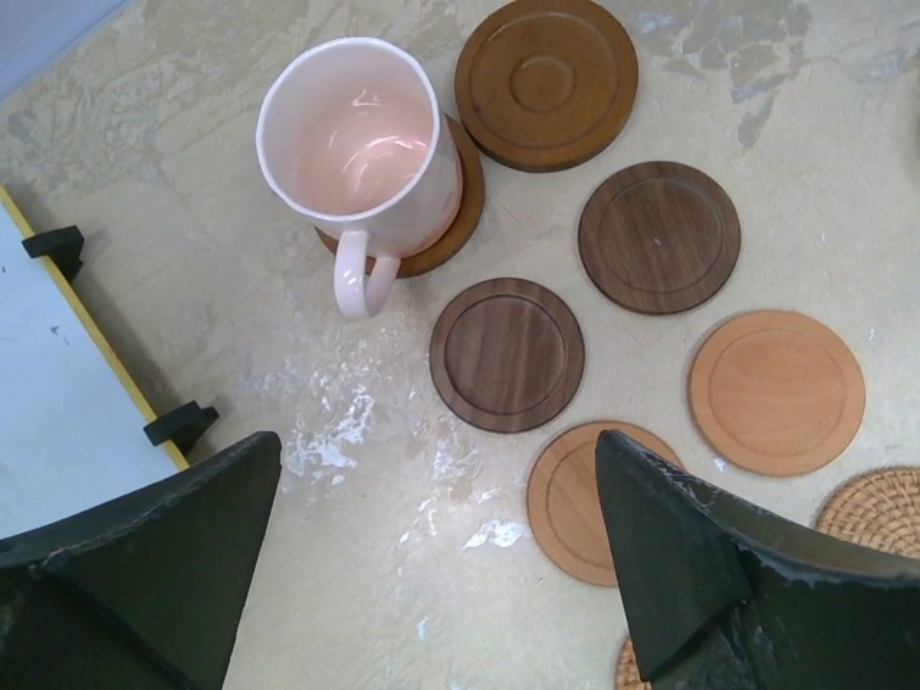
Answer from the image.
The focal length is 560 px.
fingertip advance needed to reach the pink mug seen at x=355, y=150 - 227 mm.
the brown coaster seen at x=548, y=71 from gripper fingertips - 274 mm.
left or right from the fingertips to the pink mug seen at x=355, y=150 - Left.
